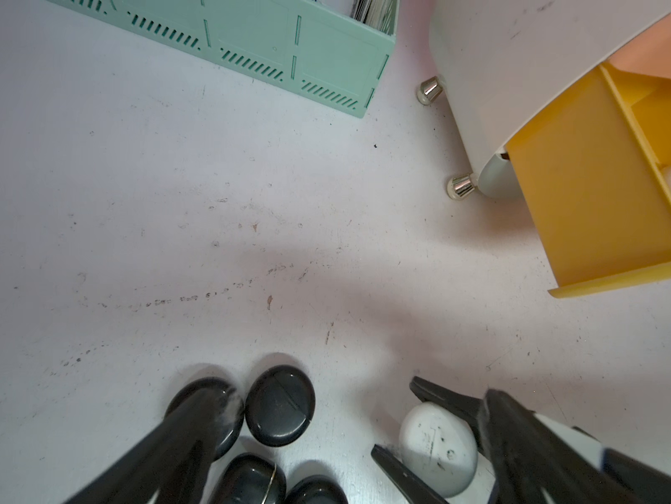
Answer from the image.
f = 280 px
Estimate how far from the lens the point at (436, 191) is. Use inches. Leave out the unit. 12.4
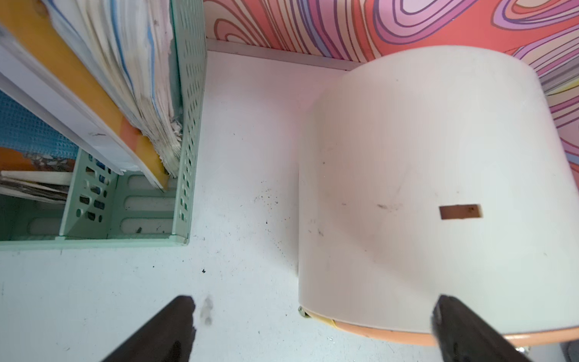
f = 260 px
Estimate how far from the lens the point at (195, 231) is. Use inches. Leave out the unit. 13.0
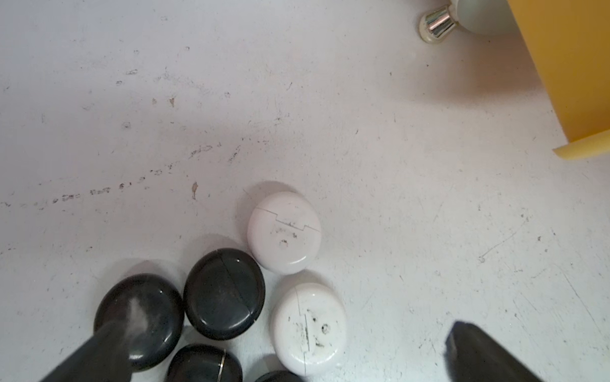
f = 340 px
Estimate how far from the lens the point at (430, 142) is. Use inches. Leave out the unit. 10.8
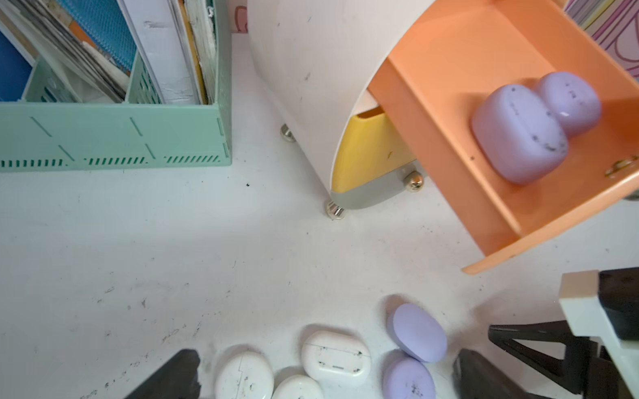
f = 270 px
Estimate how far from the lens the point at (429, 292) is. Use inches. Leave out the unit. 12.1
